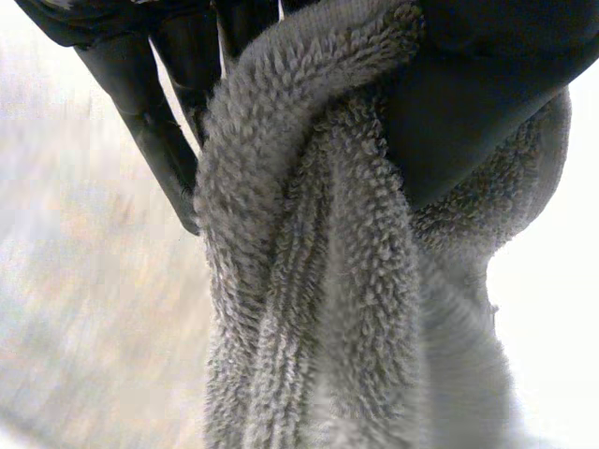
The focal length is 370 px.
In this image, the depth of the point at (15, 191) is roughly 51 centimetres.
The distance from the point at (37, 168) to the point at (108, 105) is 14 centimetres.
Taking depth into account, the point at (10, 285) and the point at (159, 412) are 27 centimetres apart.
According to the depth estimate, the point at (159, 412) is 53 centimetres from the camera.
